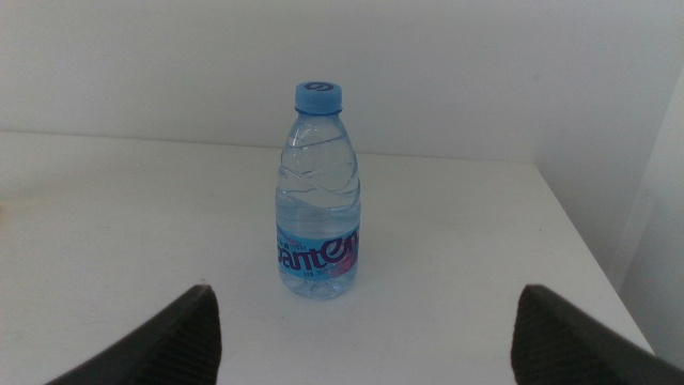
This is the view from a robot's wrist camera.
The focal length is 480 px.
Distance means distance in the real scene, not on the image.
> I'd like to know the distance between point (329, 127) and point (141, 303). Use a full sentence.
The distance from point (329, 127) to point (141, 303) is 198 mm.
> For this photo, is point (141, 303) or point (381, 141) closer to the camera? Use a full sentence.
Of point (141, 303) and point (381, 141), the shallower in depth is point (141, 303).
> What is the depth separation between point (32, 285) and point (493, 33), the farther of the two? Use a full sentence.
The camera's distance to point (493, 33) is greater than its distance to point (32, 285) by 179 mm.
